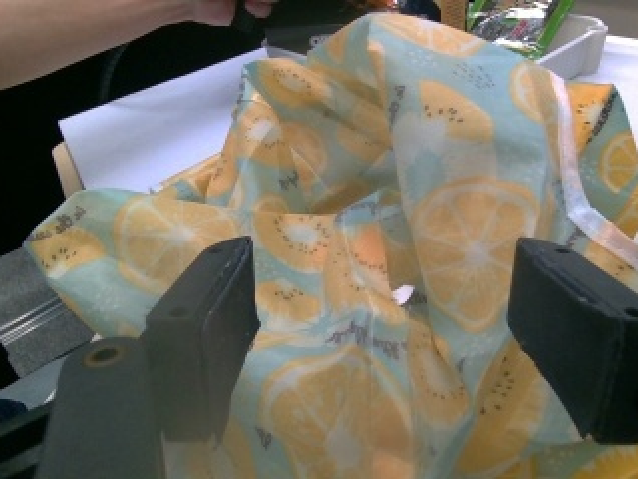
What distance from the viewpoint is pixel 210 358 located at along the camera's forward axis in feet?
0.238

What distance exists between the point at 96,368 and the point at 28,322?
59.69 inches

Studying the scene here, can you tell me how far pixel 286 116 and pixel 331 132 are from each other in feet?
0.094

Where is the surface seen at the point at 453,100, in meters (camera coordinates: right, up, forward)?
(0.047, 0.049, 0.149)

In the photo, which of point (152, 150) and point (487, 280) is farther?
point (152, 150)

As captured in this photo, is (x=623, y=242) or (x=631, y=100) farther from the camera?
(x=631, y=100)

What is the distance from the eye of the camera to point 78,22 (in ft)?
1.285

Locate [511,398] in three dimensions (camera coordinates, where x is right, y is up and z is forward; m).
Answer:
(0.058, -0.048, 0.127)

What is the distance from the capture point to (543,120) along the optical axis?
0.471ft

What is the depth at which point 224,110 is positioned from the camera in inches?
18.99

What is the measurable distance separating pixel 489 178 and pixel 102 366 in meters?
0.125

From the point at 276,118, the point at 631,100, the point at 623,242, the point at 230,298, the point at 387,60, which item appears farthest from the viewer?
the point at 631,100

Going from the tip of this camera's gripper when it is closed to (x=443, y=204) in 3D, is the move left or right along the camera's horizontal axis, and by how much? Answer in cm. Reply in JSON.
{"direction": "right", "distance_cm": 2.8}

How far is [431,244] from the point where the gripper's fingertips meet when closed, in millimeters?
45

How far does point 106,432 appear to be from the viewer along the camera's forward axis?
5.1 centimetres

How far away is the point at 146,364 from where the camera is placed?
6.4cm

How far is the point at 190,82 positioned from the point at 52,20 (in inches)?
7.95

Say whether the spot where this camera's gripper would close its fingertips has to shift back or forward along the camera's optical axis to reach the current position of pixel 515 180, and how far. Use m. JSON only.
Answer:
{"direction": "forward", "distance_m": 0.027}

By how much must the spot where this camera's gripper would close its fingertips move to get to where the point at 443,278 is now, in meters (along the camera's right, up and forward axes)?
(0.027, -0.007, 0.035)

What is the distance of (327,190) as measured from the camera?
0.256 metres

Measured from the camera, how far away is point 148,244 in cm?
18.5

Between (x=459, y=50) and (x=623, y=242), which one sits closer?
(x=623, y=242)

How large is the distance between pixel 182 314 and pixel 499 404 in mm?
103

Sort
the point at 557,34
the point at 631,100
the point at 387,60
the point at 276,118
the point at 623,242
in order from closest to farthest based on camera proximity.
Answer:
the point at 623,242 → the point at 387,60 → the point at 276,118 → the point at 631,100 → the point at 557,34

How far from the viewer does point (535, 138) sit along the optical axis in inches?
5.46

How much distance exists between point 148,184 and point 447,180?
31.3 cm

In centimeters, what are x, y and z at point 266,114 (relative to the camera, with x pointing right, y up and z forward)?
(-3.0, 7.2, 25.2)
